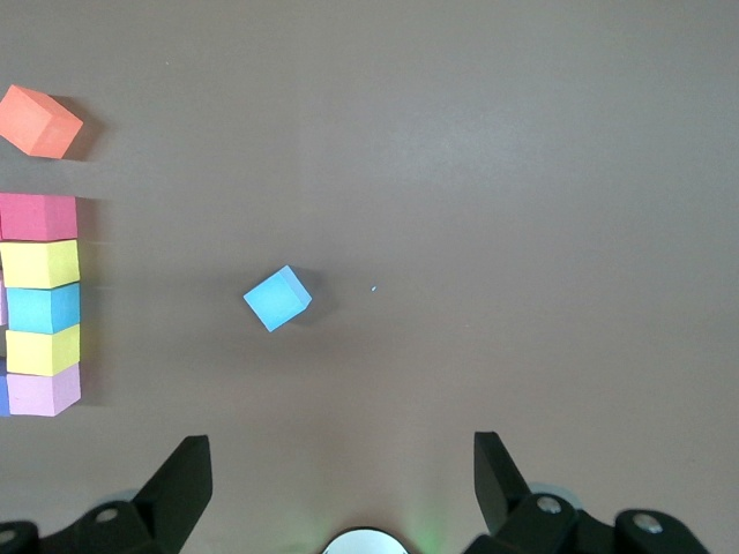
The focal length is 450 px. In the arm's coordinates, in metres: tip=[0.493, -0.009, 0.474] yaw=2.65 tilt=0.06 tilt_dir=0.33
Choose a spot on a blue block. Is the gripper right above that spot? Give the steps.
Blue block: at (281, 297)
Spot straight below the gripper: (375, 265)
Error right in the picture: about -0.123 m
Error up in the picture: about -0.032 m
Picture right, in the arm's axes = (cos(yaw), sin(yaw)) = (cos(2.65), sin(2.65)) = (-0.882, 0.472)
Picture up, in the arm's axes = (-sin(yaw), cos(yaw)) = (-0.472, -0.882)
Move = error right * picture right + error up * picture up = -0.123 * (-0.882, 0.472) + (-0.032) * (-0.472, -0.882) = (0.124, -0.030) m
New position = tip + move = (0.493, -0.009) + (0.124, -0.030) = (0.617, -0.039) m
Distance to move = sqrt(0.124^2 + (-0.030)^2) = 0.128 m
Lined up (within 0.02 m)? 0.128 >= 0.02, so no
